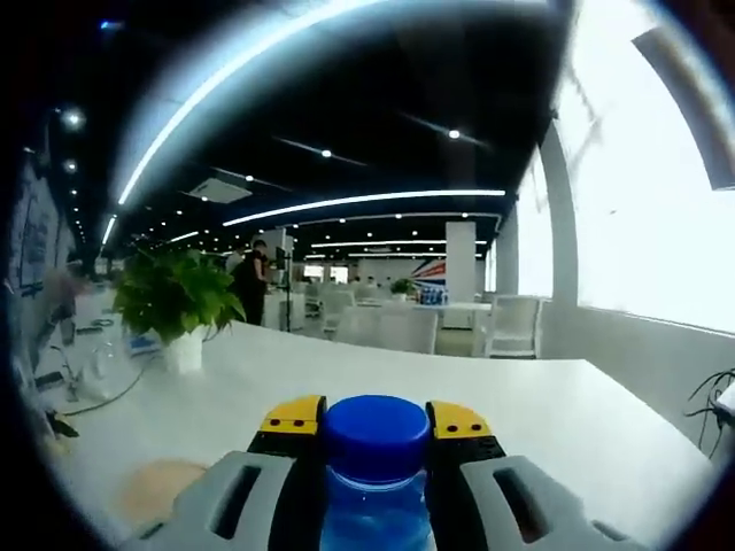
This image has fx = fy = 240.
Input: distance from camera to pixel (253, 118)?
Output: About 2.04 metres
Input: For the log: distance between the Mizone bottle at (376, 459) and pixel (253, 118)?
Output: About 3.10 metres
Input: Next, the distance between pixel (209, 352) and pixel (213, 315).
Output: About 0.30 metres
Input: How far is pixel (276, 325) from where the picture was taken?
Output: About 3.74 metres
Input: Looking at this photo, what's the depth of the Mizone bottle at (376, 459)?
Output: About 0.06 metres
